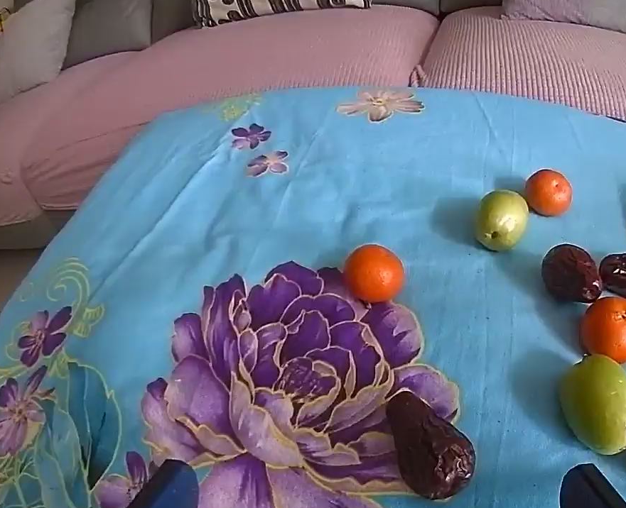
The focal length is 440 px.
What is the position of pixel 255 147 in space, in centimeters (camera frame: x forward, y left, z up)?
(41.1, 5.6, 10.3)

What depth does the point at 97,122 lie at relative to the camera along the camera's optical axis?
2.243 feet

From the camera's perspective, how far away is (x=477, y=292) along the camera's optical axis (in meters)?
0.25

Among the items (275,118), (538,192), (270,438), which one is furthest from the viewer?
(275,118)

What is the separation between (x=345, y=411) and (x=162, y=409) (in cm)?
10.6

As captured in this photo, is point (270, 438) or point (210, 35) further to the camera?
point (210, 35)

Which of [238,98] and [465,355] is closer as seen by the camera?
[465,355]

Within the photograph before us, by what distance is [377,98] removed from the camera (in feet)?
1.45

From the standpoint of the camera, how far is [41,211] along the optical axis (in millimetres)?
822

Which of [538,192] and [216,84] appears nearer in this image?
[538,192]

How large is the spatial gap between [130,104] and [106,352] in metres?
0.55

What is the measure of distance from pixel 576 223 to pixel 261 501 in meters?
0.28

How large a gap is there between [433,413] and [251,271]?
155 millimetres

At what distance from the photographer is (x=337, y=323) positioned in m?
0.25

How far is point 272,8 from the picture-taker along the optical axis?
2.664 feet

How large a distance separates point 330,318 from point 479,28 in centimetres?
64.4

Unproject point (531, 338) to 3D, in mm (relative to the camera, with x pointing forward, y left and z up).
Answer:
(215, -120, -44)

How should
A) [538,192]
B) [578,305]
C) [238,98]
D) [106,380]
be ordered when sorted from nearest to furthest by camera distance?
[578,305], [106,380], [538,192], [238,98]

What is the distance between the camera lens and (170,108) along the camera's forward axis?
2.012 feet

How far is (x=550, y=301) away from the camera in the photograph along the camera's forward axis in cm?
23.0

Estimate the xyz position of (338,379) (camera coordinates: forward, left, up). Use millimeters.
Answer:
(221, -13, -66)

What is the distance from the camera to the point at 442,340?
0.738 ft

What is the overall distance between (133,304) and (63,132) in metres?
0.63
